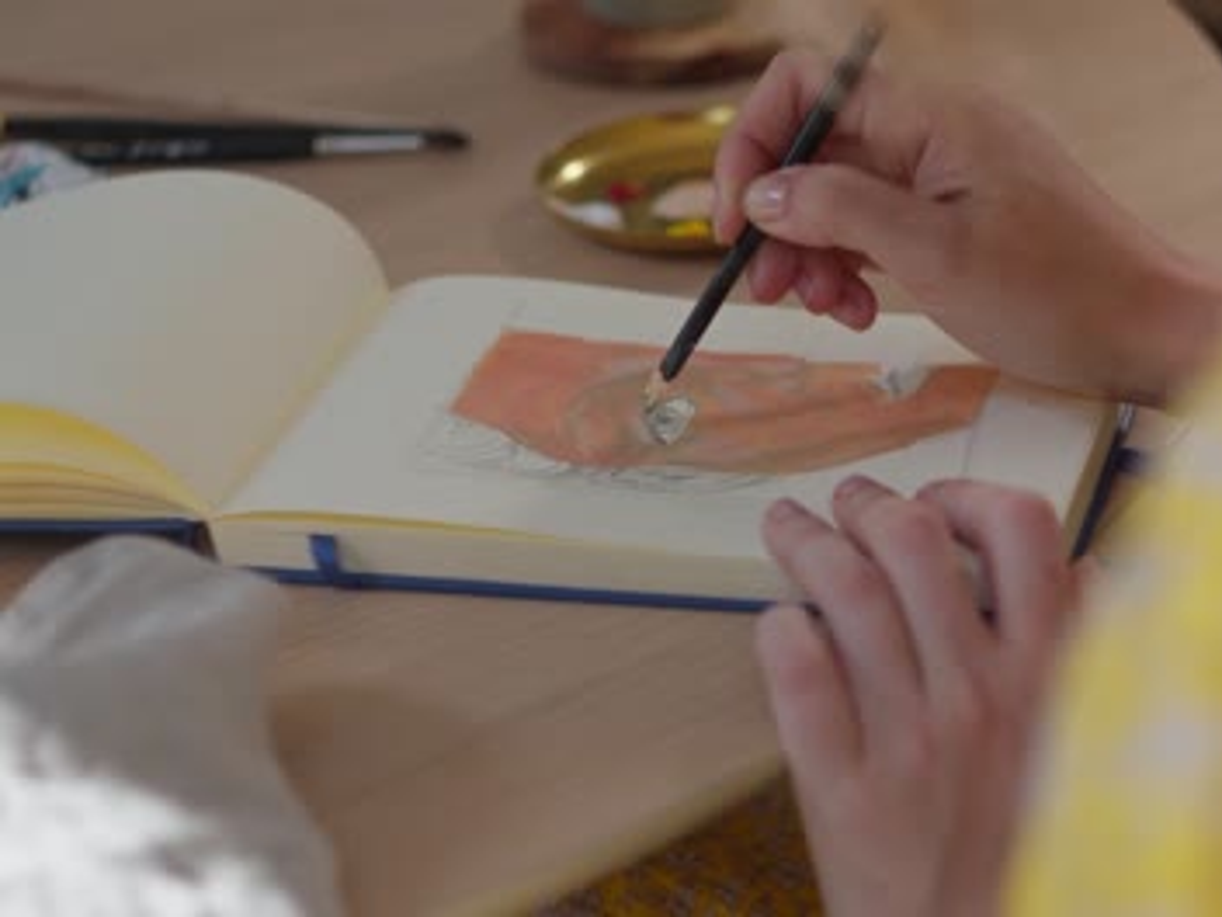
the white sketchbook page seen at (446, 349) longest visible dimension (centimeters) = 19.9
